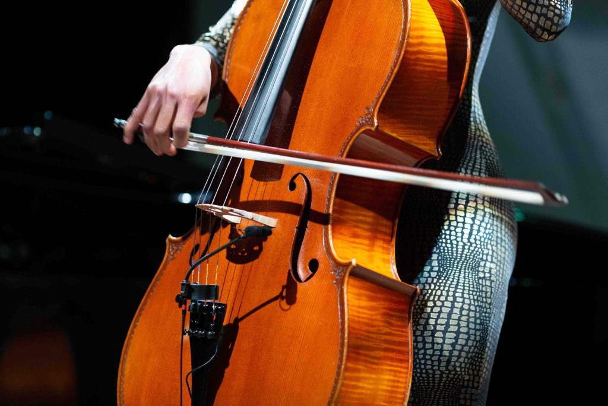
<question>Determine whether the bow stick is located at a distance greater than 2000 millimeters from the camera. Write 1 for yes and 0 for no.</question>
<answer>0</answer>
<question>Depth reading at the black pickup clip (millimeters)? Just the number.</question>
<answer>1151</answer>
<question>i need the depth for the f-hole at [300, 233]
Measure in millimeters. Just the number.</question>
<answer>1164</answer>
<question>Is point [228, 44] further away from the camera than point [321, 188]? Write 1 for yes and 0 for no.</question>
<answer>1</answer>
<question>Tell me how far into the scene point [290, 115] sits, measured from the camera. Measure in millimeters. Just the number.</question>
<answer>1272</answer>
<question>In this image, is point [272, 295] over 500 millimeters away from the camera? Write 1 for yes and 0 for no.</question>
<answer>1</answer>
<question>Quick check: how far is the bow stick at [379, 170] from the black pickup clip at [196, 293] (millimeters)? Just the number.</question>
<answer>304</answer>
